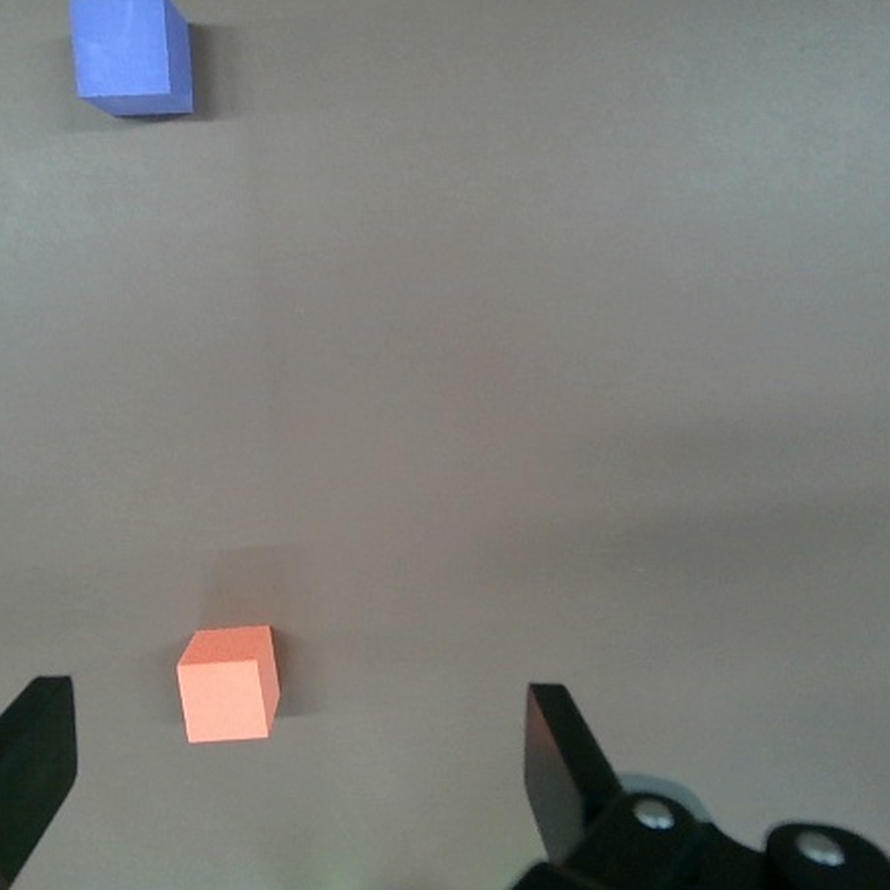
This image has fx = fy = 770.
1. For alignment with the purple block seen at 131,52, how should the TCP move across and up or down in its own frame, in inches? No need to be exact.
5 inches to the left; 10 inches up
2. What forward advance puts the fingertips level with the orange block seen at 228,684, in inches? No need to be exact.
approximately 15 inches
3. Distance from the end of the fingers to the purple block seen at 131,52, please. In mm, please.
approximately 443 millimeters
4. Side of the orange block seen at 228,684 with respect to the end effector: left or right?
left
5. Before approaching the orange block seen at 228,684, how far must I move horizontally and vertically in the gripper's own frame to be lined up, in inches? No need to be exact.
3 inches to the left; 7 inches down
